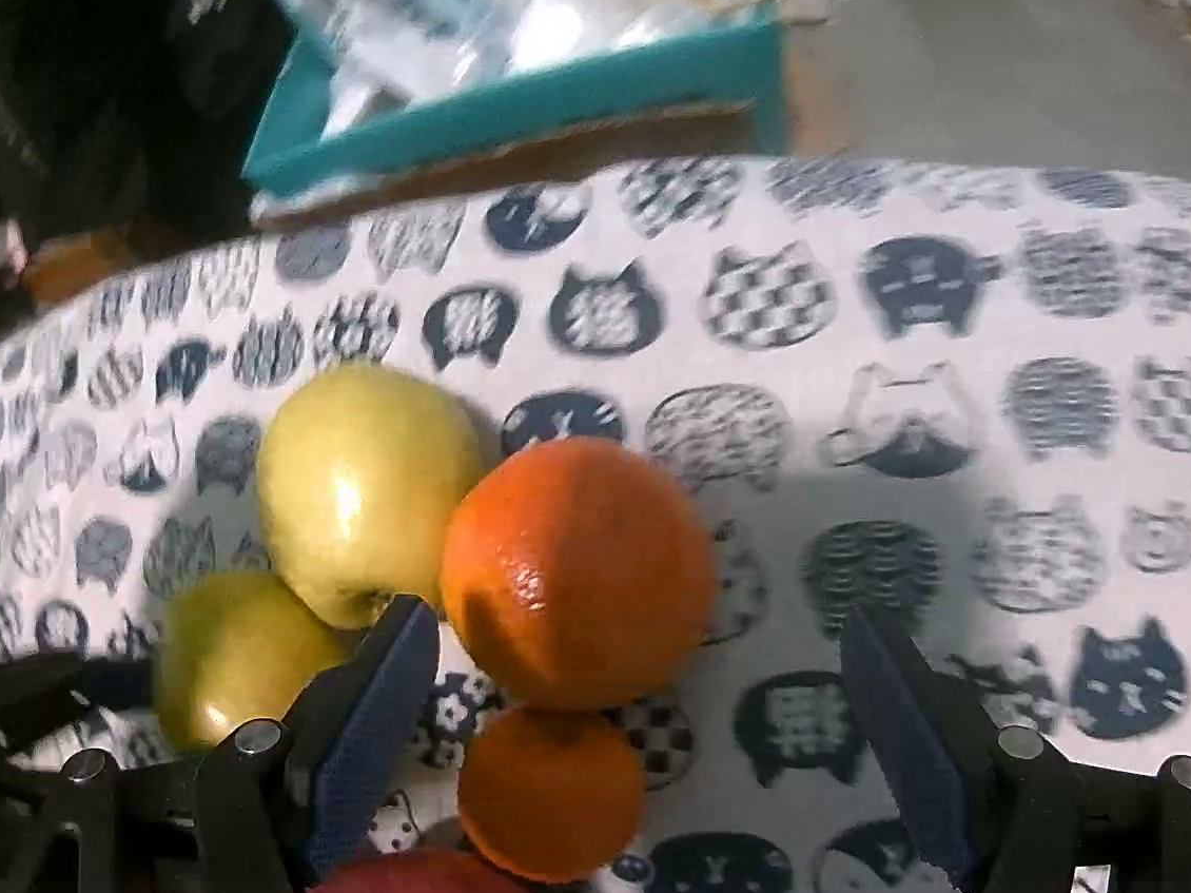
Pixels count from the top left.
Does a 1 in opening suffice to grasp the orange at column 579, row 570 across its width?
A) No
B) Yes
A

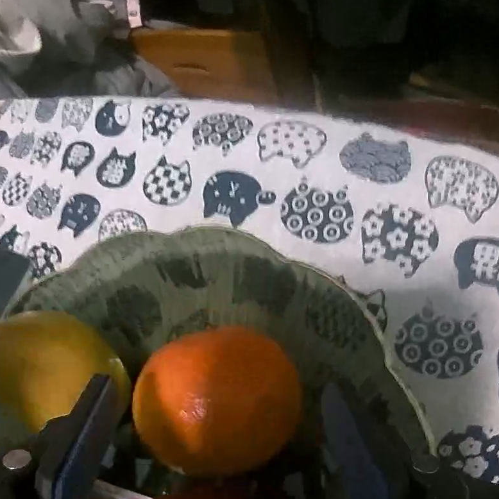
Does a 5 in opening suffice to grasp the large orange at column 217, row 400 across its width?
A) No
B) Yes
B

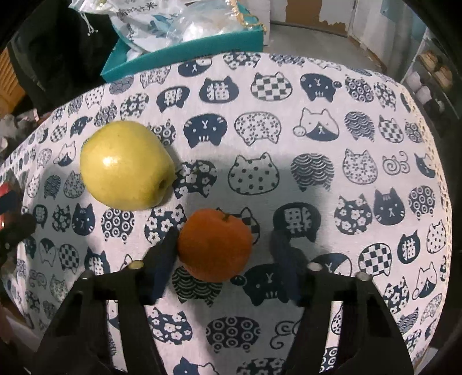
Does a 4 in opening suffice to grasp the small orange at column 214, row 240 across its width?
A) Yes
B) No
A

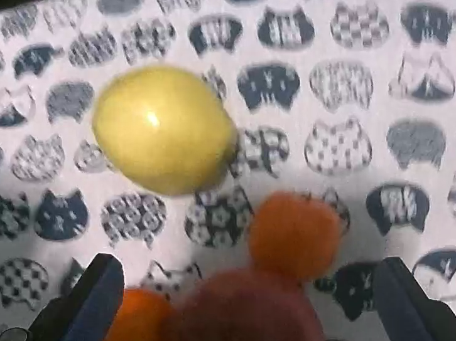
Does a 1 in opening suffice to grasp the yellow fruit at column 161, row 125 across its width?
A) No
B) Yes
A

